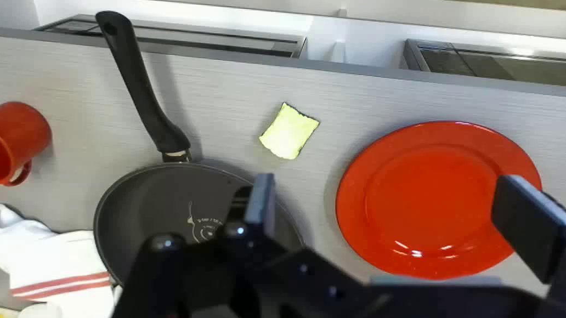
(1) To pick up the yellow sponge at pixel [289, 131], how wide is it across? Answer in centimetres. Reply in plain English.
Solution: A gripper closing on the yellow sponge at pixel [289, 131] needs an opening of about 5.1 cm.
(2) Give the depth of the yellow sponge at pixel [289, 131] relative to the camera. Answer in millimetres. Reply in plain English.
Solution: The distance from the camera to the yellow sponge at pixel [289, 131] is 513 mm.
